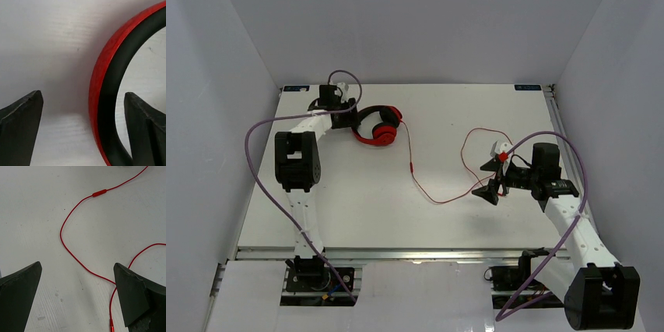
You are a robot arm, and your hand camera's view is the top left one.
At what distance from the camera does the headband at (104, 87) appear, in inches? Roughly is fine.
6 in
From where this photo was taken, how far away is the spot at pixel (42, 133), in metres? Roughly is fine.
0.17 m
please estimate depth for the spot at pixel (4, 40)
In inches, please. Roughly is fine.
6 in
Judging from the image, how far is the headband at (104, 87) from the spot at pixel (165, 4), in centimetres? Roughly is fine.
8 cm
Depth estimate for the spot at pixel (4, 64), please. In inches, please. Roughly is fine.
6 in
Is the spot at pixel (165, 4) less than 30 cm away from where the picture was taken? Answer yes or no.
yes
